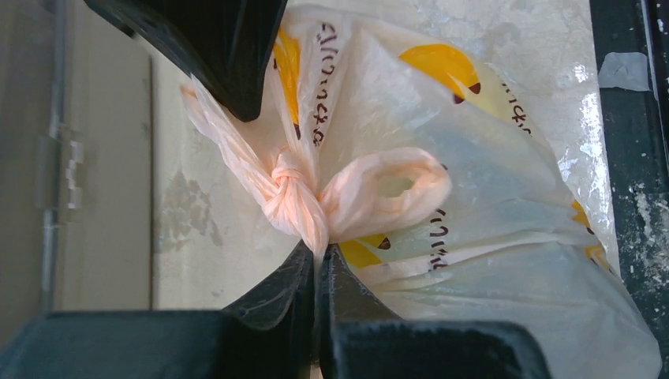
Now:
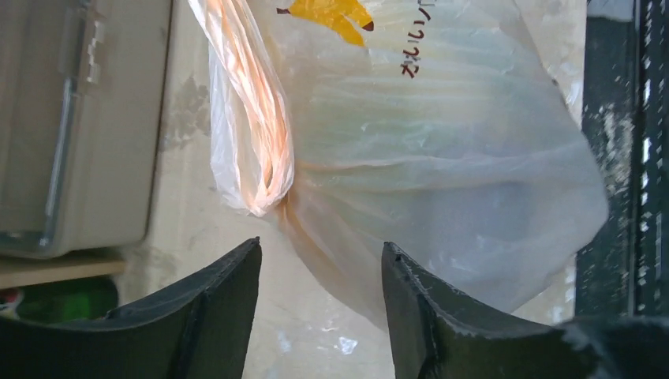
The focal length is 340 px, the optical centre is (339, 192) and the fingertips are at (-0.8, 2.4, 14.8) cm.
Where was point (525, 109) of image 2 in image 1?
[567, 282]
